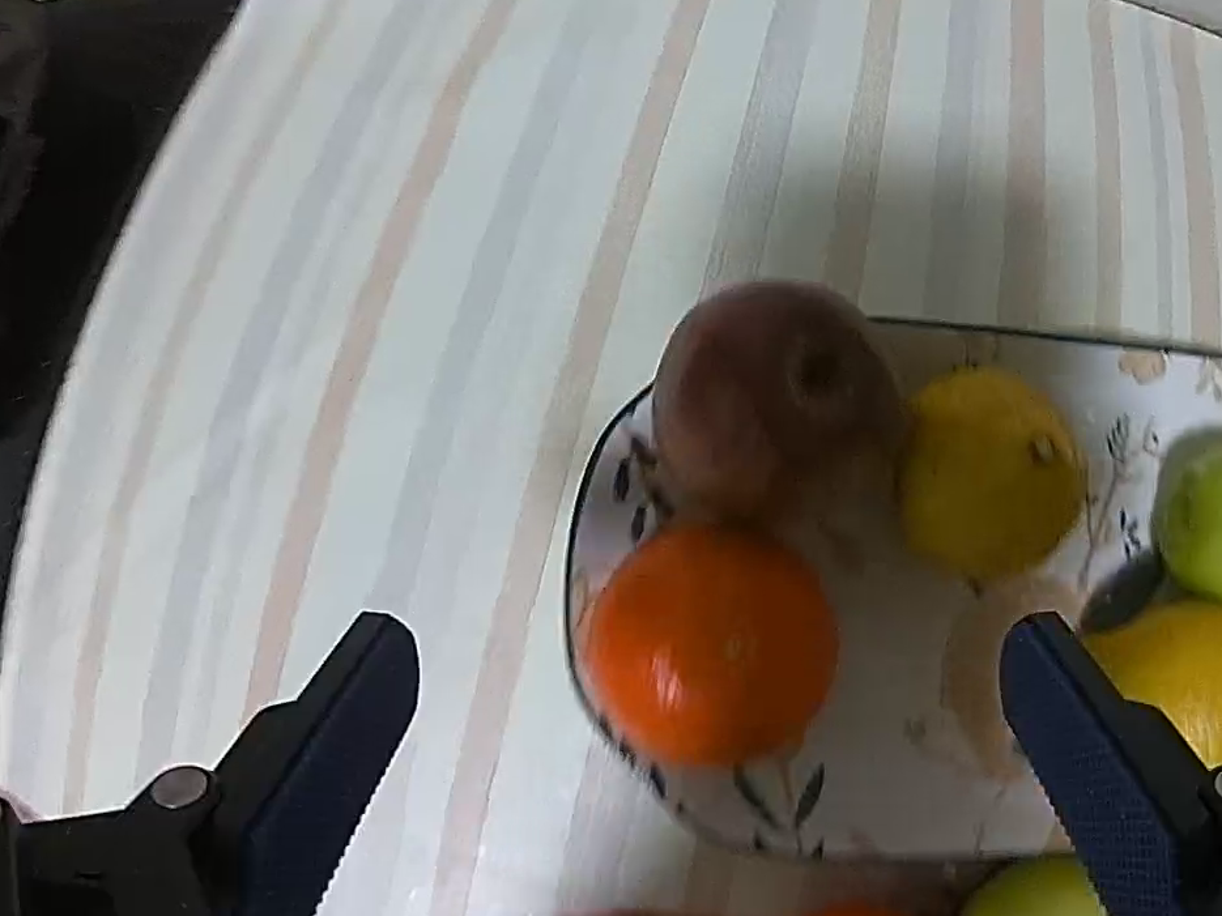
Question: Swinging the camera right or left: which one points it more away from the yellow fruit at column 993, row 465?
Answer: left

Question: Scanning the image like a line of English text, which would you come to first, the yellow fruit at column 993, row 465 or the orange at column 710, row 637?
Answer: the orange

